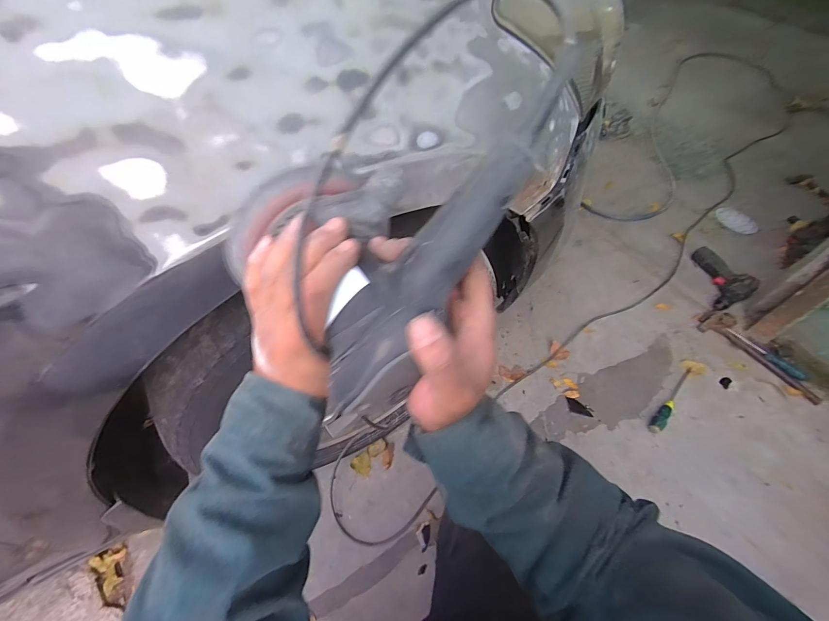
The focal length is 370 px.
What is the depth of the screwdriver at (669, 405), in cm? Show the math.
Edge pixels: (691, 371), (651, 432)
Actual size parallel to the image plane ~ 19.0 cm
Size in the image = sqrt((691 - 651)**2 + (432 - 371)**2) = 73 px
Distance from the camera = focal length * actual size / size in the image = 370 * 19.0 / 73 = 96.3 cm
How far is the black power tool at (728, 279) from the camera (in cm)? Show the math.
Edge pixels: (702, 246), (728, 308)
Actual size parallel to the image plane ~ 20.9 cm
Size in the image = sqrt((728 - 702)**2 + (308 - 246)**2) = 67 px
Distance from the camera = focal length * actual size / size in the image = 370 * 20.9 / 67 = 115.4 cm
